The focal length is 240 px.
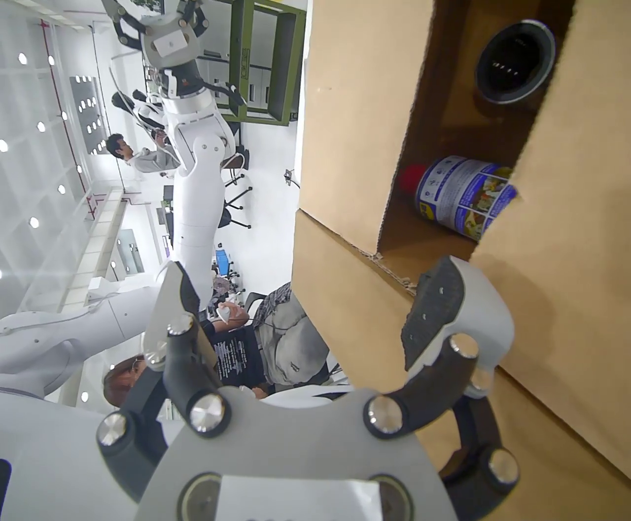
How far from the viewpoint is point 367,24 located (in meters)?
0.14

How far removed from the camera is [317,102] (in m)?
0.20

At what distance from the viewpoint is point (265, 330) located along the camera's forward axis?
1.08m

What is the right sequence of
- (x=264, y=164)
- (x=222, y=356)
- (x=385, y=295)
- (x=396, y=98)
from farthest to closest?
1. (x=264, y=164)
2. (x=222, y=356)
3. (x=385, y=295)
4. (x=396, y=98)

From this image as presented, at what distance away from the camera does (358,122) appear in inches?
6.38

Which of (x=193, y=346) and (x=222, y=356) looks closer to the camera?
(x=193, y=346)

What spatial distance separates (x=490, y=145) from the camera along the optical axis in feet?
0.73

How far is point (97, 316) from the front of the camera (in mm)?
413

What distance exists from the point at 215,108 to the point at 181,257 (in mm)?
269

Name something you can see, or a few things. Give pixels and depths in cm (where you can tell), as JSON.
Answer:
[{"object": "dark round container", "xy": [514, 62]}, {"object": "can", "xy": [459, 196], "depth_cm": 19.0}]

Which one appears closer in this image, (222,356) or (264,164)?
(222,356)

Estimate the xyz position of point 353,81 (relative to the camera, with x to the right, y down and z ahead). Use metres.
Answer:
(0.034, -0.120, 0.158)

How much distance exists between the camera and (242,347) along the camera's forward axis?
109.1cm

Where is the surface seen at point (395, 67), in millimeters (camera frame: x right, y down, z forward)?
(51, -106, 127)

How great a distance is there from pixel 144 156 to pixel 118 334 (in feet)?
9.46

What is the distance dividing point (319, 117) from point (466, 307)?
194mm

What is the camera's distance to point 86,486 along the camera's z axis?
0.22m

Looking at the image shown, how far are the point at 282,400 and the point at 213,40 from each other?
1.82 metres
